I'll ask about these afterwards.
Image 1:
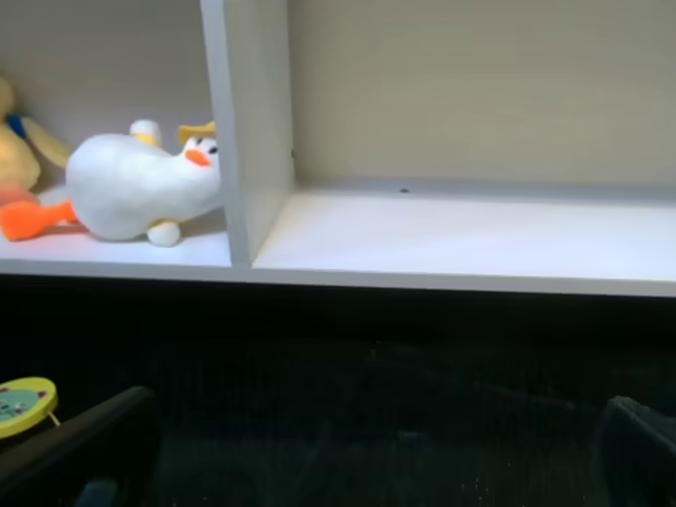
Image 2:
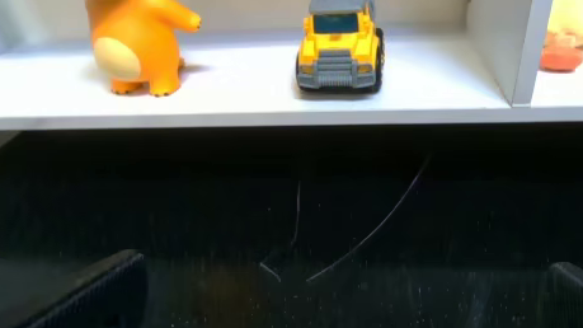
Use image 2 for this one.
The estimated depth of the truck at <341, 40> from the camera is 286 millimeters.
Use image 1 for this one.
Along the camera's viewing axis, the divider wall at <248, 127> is 310 millimeters out.
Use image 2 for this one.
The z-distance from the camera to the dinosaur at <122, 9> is 309 millimeters.
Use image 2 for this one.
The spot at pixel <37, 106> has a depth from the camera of 364 millimeters.
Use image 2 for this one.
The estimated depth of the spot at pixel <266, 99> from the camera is 322 millimeters.
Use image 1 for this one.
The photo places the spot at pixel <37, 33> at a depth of 440 millimeters.
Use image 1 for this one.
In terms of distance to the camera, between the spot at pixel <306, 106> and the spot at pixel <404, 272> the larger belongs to the spot at pixel <306, 106>.
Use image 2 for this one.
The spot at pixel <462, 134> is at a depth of 413 millimeters.
